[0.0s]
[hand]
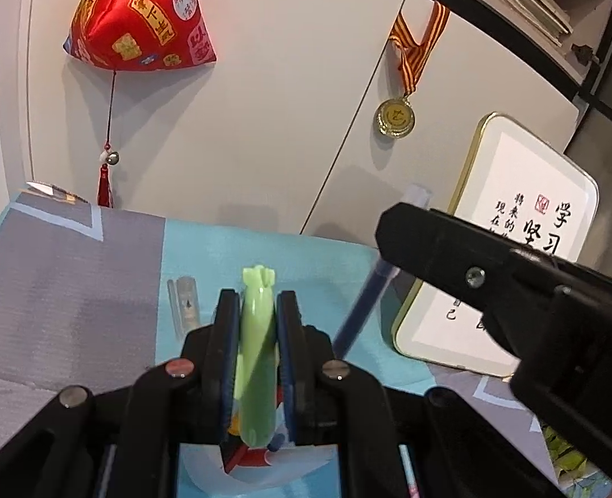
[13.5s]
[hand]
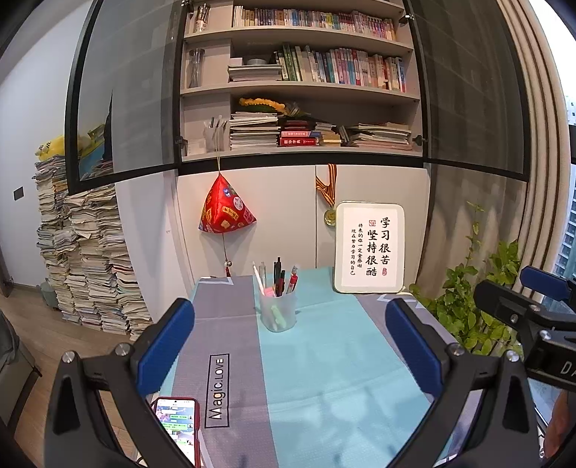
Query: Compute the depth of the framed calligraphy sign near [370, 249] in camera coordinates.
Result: From the lens, the framed calligraphy sign near [370, 249] is about 57 cm away.
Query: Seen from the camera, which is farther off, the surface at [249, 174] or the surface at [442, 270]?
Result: Of the surface at [249, 174] and the surface at [442, 270], the more remote from the camera is the surface at [442, 270].
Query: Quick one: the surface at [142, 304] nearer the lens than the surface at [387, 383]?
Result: No.
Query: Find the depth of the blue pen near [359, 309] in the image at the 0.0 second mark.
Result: The camera is separated from the blue pen near [359, 309] in the image at the 0.0 second mark by 12 cm.
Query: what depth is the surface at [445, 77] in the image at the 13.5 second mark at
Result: The z-distance from the camera to the surface at [445, 77] in the image at the 13.5 second mark is 62 cm.
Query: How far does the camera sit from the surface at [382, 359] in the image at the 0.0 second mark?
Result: The estimated depth of the surface at [382, 359] in the image at the 0.0 second mark from the camera is 31 cm.
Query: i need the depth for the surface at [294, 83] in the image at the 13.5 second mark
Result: The surface at [294, 83] in the image at the 13.5 second mark lies at roughly 72 cm from the camera.
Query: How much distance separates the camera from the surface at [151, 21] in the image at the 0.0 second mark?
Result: The camera is separated from the surface at [151, 21] in the image at the 0.0 second mark by 26 cm.
